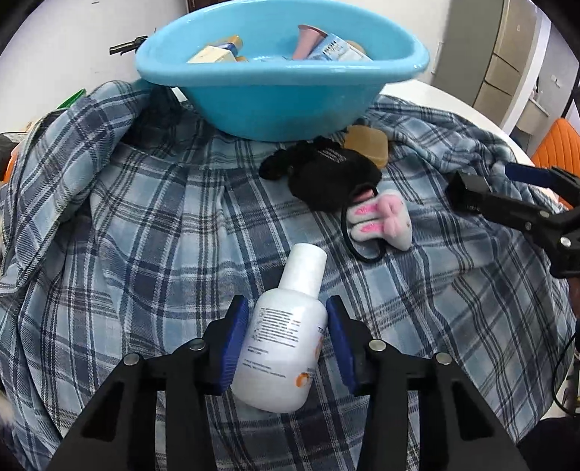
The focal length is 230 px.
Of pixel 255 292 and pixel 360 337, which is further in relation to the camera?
pixel 255 292

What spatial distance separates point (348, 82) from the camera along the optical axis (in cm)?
11.1

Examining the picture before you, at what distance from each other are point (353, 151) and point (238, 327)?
0.476 ft

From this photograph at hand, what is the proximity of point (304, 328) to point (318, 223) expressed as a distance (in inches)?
3.66

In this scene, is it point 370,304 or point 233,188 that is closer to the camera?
point 370,304

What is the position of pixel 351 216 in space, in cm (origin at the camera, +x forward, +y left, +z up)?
(15.6, -4.3, 1.3)

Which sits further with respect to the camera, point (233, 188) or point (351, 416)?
point (233, 188)

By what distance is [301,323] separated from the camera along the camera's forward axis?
9.5 cm

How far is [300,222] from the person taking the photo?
0.564 ft

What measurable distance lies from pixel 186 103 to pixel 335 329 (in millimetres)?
337

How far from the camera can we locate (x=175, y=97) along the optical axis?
9.31 inches

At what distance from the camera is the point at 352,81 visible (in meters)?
0.111

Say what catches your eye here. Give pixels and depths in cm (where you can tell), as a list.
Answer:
- black fuzzy pouch (324, 176): 14.5 cm
- plaid shirt (138, 232): 14.5 cm
- white lotion bottle (284, 333): 9.0 cm
- plush bunny hair tie (380, 218)
- orange chair (559, 143)

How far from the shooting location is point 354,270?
0.481ft

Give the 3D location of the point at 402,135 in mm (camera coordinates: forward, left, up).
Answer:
(205, -118, 106)

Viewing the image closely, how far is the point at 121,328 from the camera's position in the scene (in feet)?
0.346

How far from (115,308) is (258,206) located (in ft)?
0.421

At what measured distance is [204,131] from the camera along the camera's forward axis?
0.778ft
